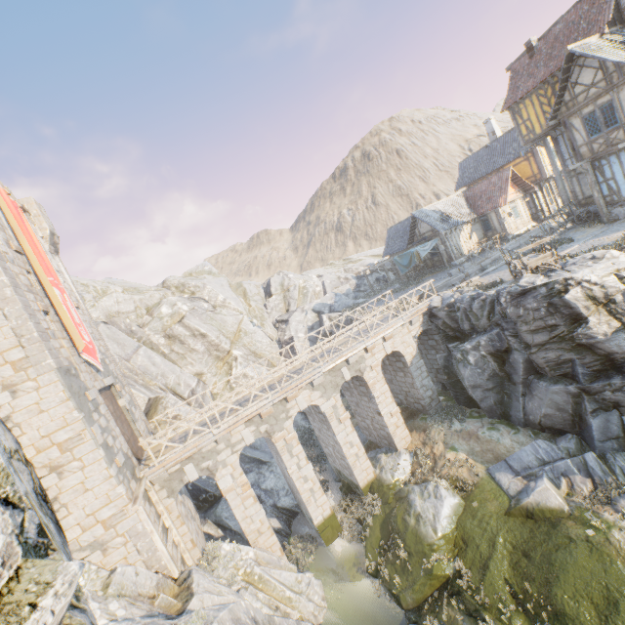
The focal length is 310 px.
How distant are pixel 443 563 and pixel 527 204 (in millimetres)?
34597

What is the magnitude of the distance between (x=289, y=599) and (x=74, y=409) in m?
11.2

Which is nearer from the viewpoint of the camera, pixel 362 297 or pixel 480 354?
pixel 480 354

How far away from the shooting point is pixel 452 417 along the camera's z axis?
18.4m

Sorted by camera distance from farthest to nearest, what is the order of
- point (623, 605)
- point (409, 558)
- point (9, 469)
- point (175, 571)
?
1. point (409, 558)
2. point (175, 571)
3. point (623, 605)
4. point (9, 469)

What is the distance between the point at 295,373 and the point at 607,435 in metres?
14.0

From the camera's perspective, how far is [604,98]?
17.0m

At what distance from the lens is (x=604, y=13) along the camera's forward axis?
1725cm

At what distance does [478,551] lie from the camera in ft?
38.3

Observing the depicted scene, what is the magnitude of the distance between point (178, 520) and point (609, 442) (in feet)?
59.8

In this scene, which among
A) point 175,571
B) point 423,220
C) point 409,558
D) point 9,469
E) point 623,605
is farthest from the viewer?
point 423,220

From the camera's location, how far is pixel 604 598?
895 centimetres

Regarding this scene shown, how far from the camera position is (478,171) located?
116ft

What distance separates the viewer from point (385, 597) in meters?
12.6

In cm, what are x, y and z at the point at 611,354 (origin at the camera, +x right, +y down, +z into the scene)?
(1181, 164, 1233)

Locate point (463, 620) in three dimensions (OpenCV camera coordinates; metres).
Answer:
(4.94, 10.09, 10.23)

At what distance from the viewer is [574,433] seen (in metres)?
13.9

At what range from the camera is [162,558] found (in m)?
11.1

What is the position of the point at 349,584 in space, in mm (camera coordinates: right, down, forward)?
(1609, 11953, 13734)

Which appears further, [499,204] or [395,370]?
[499,204]

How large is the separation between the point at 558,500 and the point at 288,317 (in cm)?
2769

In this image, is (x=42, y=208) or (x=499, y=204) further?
(x=499, y=204)

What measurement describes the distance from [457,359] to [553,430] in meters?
5.33
